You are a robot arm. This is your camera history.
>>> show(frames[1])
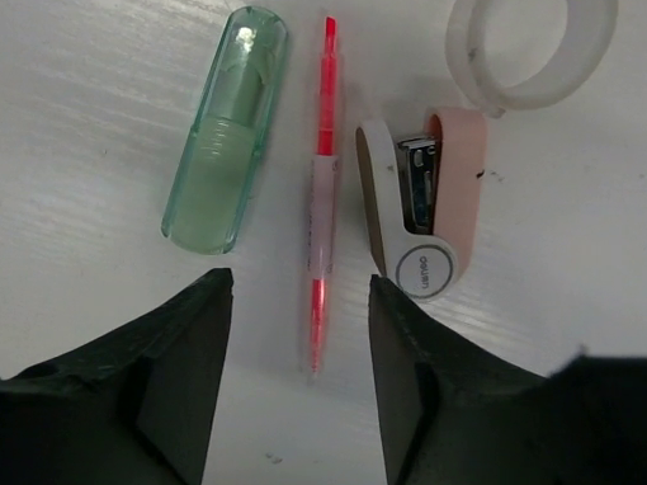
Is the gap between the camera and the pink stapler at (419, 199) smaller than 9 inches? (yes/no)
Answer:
yes
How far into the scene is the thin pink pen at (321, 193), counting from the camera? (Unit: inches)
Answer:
7.2 inches
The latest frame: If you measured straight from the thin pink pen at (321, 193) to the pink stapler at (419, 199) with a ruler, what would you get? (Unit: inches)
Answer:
1.4 inches
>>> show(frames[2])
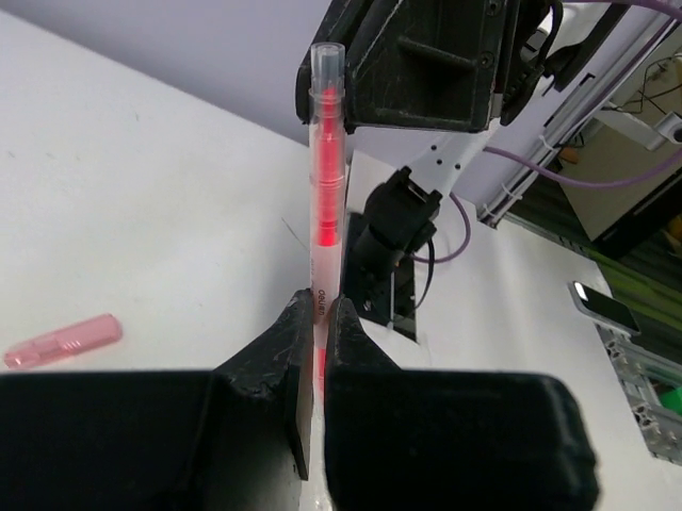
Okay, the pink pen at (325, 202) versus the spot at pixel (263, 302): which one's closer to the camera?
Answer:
the pink pen at (325, 202)
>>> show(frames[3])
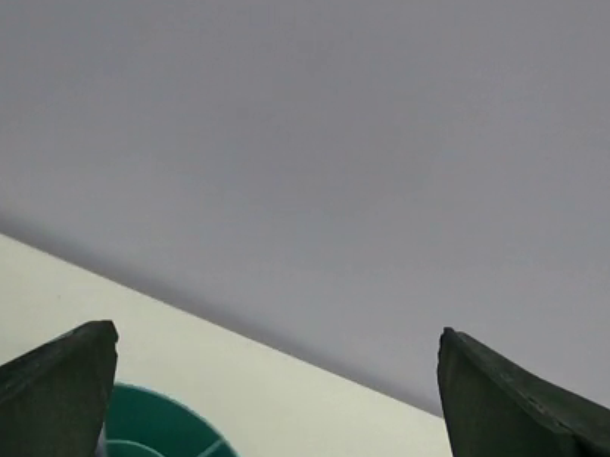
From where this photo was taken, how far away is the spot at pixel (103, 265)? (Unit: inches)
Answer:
18.0 inches
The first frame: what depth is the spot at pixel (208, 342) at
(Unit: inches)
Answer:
4.7 inches
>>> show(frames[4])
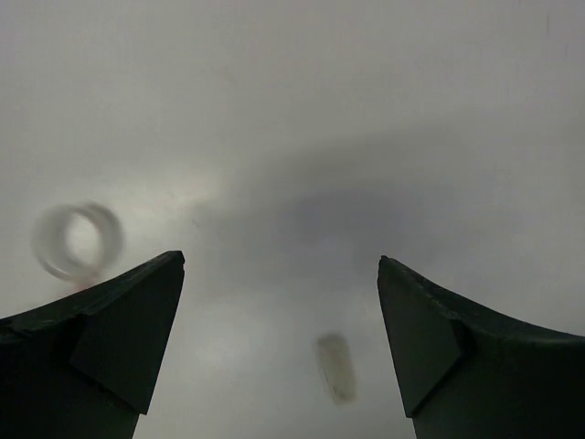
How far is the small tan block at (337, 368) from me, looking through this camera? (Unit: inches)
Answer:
11.8 inches
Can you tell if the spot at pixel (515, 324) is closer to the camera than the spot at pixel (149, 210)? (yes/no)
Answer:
yes
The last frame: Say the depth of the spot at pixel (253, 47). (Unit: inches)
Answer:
10.9 inches
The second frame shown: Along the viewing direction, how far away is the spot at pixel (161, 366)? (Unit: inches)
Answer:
15.3 inches
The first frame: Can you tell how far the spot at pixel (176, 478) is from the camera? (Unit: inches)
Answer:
3.8 inches
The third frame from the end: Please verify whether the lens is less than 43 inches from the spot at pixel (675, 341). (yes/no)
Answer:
no
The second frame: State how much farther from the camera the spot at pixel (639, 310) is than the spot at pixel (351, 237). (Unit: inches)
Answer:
84.9 inches
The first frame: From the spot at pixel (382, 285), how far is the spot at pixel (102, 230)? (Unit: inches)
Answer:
4.5 inches
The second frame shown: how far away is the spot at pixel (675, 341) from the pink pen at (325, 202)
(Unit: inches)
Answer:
133.2 inches
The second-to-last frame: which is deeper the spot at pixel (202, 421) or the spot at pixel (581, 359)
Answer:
the spot at pixel (581, 359)
